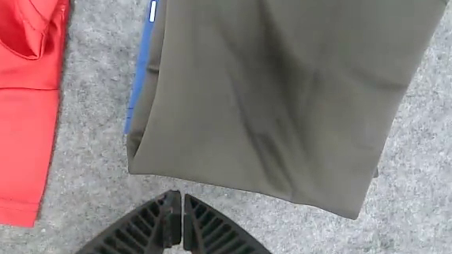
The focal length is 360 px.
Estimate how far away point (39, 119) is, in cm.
24.7
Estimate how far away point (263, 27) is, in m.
0.208
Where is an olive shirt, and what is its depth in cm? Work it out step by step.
Position in the image: (285, 72)
Endpoints: (151, 37), (406, 89)
Span in pixels = sqrt((406 - 151)^2 + (89 - 37)^2) = 260 px
Actual span ≈ 14.4 cm
Distance from the camera = focal length * actual span / span in pixels = 360 * 14.4 / 260 = 19.9 cm
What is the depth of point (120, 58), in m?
0.251
